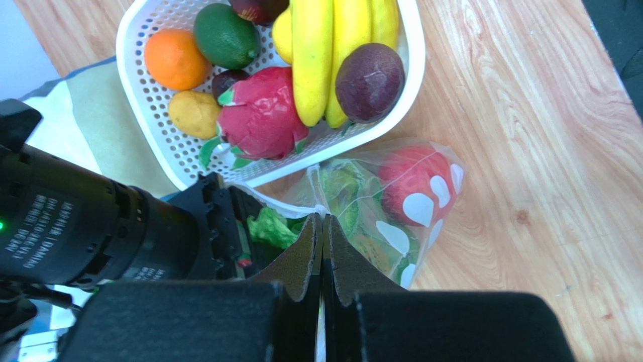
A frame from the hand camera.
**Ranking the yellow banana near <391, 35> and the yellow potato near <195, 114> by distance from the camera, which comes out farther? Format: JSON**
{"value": "yellow potato"}

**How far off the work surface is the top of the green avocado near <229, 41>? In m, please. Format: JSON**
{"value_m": 0.069}

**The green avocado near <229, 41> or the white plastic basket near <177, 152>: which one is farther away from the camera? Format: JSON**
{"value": "white plastic basket"}

